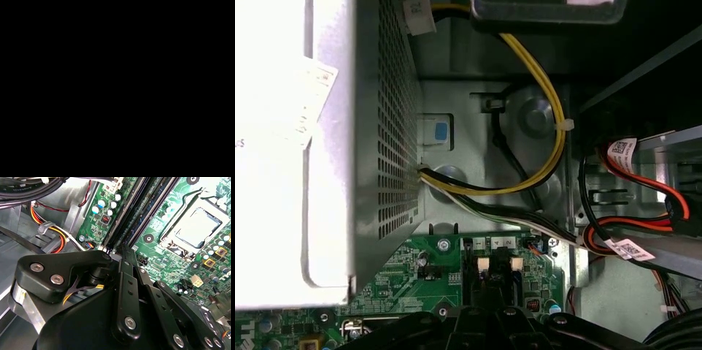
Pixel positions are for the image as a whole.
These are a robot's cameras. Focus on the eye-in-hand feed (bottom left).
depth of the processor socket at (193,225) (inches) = 6.3
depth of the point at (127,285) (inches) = 3.6
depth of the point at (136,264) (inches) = 5.6
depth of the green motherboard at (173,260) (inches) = 7.5
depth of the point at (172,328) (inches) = 2.9
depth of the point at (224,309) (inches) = 7.7
